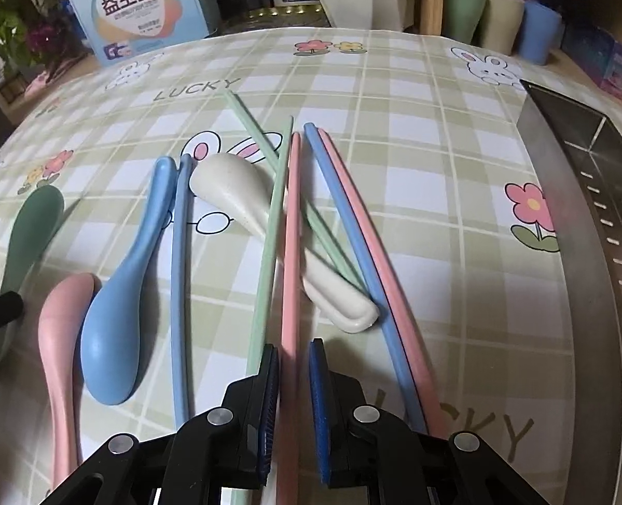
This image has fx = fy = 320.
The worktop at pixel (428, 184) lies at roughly seventeen centimetres from the camera.
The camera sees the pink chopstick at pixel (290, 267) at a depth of fourteen centimetres.
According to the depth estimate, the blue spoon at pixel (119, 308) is thirteen centimetres from the camera.
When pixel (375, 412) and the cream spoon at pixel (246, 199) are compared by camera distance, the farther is the cream spoon at pixel (246, 199).
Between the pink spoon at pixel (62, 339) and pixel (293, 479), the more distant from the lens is the pink spoon at pixel (62, 339).
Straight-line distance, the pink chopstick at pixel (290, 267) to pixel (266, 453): nine centimetres.
